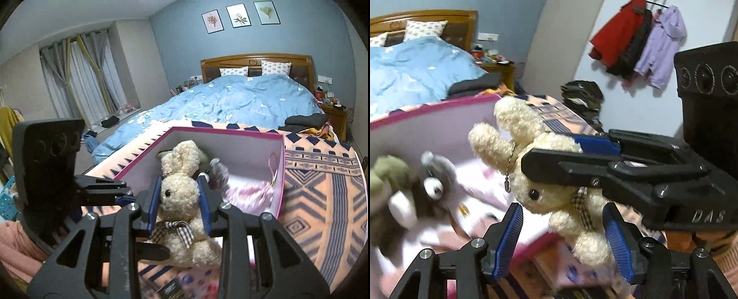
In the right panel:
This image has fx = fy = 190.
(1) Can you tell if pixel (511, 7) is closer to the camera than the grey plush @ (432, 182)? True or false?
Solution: false
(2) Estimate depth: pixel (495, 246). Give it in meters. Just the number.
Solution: 0.073
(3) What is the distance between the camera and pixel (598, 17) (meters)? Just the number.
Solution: 1.422
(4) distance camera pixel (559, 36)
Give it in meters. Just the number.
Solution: 1.774
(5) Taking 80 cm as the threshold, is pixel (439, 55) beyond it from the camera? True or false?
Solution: true
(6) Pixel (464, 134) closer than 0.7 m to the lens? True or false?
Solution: true
